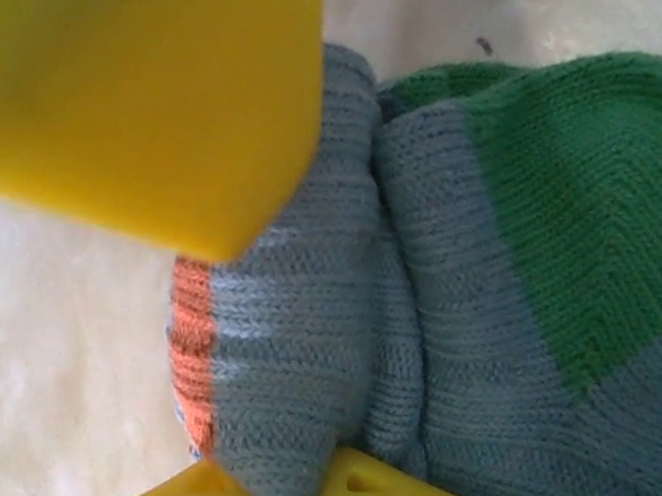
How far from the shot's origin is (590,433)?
0.280ft

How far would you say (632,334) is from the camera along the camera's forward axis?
0.275ft

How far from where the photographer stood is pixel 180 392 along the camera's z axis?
0.080 metres

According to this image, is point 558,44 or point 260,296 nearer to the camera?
point 260,296

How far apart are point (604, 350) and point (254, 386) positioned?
0.153ft

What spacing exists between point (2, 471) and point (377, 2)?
0.142 m

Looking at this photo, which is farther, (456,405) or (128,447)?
(128,447)

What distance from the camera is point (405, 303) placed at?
93mm

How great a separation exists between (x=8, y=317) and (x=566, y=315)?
0.136m

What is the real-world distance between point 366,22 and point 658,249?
6.6 centimetres

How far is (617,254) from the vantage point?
0.086 m

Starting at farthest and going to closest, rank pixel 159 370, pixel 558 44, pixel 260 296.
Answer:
pixel 159 370, pixel 558 44, pixel 260 296

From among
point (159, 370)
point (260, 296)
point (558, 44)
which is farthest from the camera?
point (159, 370)

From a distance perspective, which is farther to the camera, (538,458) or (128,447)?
(128,447)

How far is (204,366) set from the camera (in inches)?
3.09

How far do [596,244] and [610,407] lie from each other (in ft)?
0.071

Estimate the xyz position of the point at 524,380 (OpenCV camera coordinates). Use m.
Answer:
(0.027, 0.018, 0.089)

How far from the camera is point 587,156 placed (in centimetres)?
9.0

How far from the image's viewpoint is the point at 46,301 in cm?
15.0

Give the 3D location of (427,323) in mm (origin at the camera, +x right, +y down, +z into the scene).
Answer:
(14, 11, 93)

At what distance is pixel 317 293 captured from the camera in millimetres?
79

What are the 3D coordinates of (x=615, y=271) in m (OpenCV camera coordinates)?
(0.038, 0.003, 0.086)

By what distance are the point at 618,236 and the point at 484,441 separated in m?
0.033
